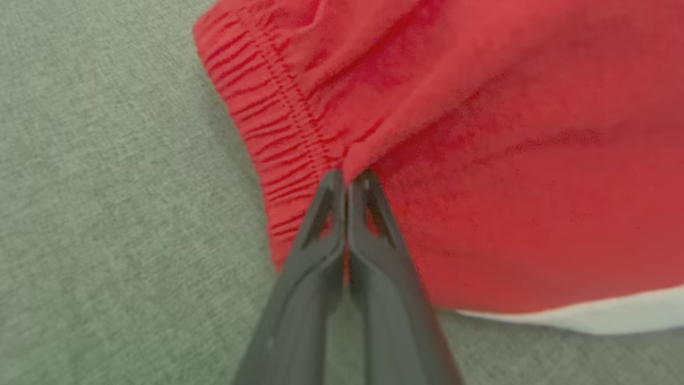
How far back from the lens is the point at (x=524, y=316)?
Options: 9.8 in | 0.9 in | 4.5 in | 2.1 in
4.5 in
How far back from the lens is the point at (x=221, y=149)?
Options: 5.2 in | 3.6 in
5.2 in
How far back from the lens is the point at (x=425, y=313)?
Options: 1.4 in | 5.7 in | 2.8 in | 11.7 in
2.8 in
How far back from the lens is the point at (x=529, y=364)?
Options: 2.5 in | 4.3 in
4.3 in
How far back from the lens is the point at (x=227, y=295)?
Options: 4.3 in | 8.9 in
4.3 in
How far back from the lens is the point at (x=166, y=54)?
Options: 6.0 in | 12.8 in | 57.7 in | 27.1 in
6.0 in
